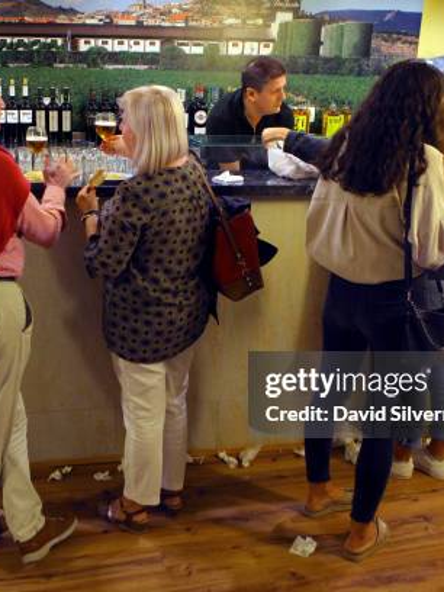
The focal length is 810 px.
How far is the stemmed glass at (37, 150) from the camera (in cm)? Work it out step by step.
Opposite edges: (35, 127), (34, 170)
True size ≈ 15.6 cm
Apparent size = sqrt((35 - 34)^2 + (170 - 127)^2) = 43 px
Distance = focal length * true size / apparent size = 810 * 15.6 / 43 = 293.9 cm
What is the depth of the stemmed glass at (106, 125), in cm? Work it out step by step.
Opposite edges: (104, 111), (104, 140)
True size ≈ 10.3 cm
Apparent size = 140 - 111 = 29 px
Distance = focal length * true size / apparent size = 810 * 10.3 / 29 = 287.7 cm
